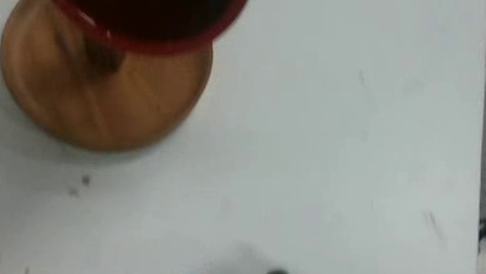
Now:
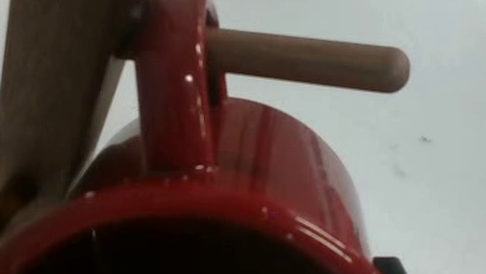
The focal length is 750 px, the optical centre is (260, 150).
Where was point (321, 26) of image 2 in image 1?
out of view
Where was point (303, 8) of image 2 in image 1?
out of view
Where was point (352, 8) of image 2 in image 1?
out of view
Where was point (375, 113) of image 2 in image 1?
out of view
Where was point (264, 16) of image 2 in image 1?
out of view
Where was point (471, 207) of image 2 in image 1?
out of view
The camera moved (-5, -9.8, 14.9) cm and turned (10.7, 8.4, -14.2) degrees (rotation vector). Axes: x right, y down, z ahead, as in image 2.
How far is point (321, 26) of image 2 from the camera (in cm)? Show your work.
In image 1: out of view, so can't triangulate
Estimated depth ~ 57.9 cm
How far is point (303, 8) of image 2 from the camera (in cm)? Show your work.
In image 1: out of view, so can't triangulate
Estimated depth ~ 58.2 cm
